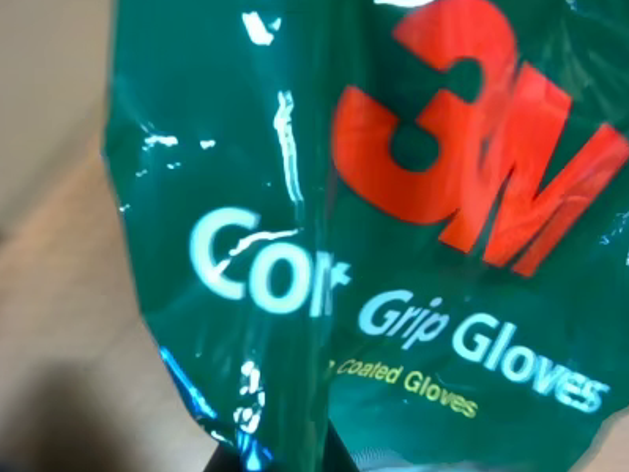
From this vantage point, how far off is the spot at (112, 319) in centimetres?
26.8 centimeters
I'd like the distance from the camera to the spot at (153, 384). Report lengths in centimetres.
25.8 centimeters
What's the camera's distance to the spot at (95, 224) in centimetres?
28.0 centimeters
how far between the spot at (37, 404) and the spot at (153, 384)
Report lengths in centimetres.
6.8 centimeters
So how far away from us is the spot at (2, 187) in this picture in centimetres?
25.3 centimeters
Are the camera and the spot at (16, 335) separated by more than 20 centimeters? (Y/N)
Y
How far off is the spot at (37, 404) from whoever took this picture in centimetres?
26.3 centimeters
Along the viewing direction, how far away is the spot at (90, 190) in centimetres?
28.4 centimeters
